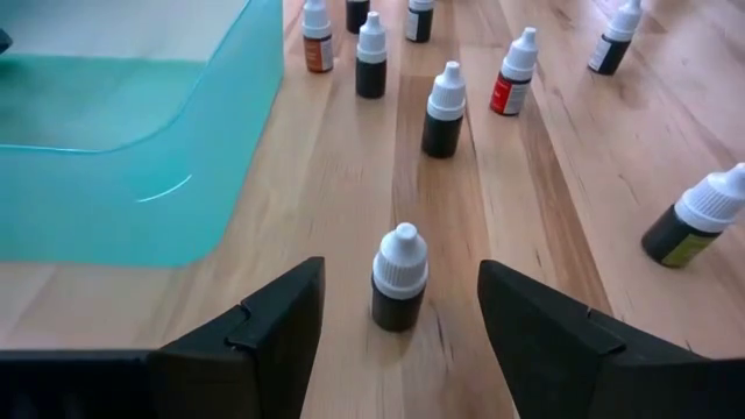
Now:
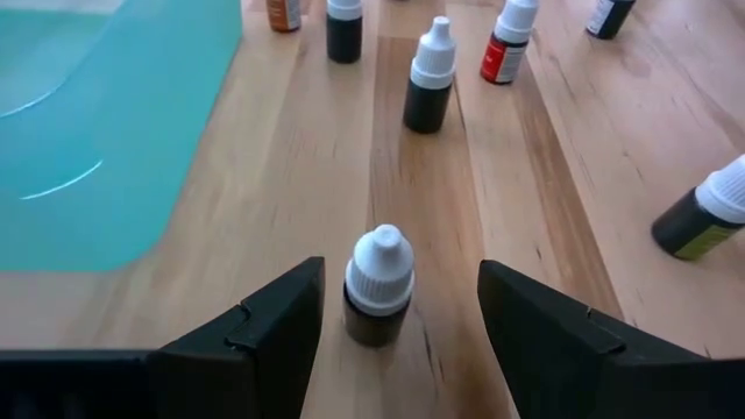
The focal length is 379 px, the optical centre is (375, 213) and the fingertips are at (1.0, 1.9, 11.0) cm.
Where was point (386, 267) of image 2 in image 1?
[405, 255]
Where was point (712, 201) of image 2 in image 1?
[688, 214]
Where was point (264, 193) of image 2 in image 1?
[303, 209]
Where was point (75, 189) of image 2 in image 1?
[169, 197]
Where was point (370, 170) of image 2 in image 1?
[392, 189]
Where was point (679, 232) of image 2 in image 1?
[663, 242]
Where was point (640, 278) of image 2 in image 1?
[630, 283]
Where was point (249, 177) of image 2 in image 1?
[290, 195]
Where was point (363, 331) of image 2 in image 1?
[386, 315]
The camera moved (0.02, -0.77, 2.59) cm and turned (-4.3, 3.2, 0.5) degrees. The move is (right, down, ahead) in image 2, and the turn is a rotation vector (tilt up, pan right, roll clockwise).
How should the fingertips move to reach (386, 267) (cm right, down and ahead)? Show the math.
Match in image 1: (405, 255)
Lens distortion: small
Without the rotation = (405, 255) rotated by (4.3, -3.2, -0.5) degrees = (384, 226)
Parallax in y = 226 − 267 = -41 px
Pixels from centre = 226 − 213 = 13 px
Depth = (focal length × move down − pixels from centre × move ahead) / parallax = (379 × (-0.77) − 13 × 2.59) / (-41) = (-291.83 − 33.67) / (-41) = -325.5 / (-41) = 7.9 cm
Right of the camera = (x − centre x) × depth / focal length = (386 − 375) × 7.9 / 379 = 0.2 cm
Down from the camera = (y − centre y) × depth / focal length = (267 − 213) × 7.9 / 379 = 1.1 cm
Offset = (right, down, depth) − fingertips = (0.2, 1.1, 7.9) − (1.0, 1.9, 11.0) = (-0.8, -0.8, -3.1) cm
If I closed now, would that point be between the fingertips? maybe
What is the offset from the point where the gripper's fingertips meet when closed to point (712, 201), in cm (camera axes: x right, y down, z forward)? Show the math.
Match in image 1: (688, 214)
Lens distortion: small
Without the rotation = (688, 214) rotated by (4.3, -3.2, -0.5) degrees = (655, 184)
Parallax in x = 655 − 712 = -57 px
Pixels from centre = 655 − 375 = 280 px
Depth = (focal length × move right − pixels from centre × move ahead) / parallax = (379 × 0.02 − 280 × 2.59) / (-57) = (7.58 − 725.2) / (-57) = -717.62 / (-57) = 12.6 cm
Right of the camera ≈ 11.4 cm
Down from the camera ≈ -0.4 cm
Offset = (right, down, depth) − fingertips = (11.4, -0.4, 12.6) − (1.0, 1.9, 11.0) = (10.4, -2.3, 1.6) cm
If I closed now, would that point be between the fingertips? no
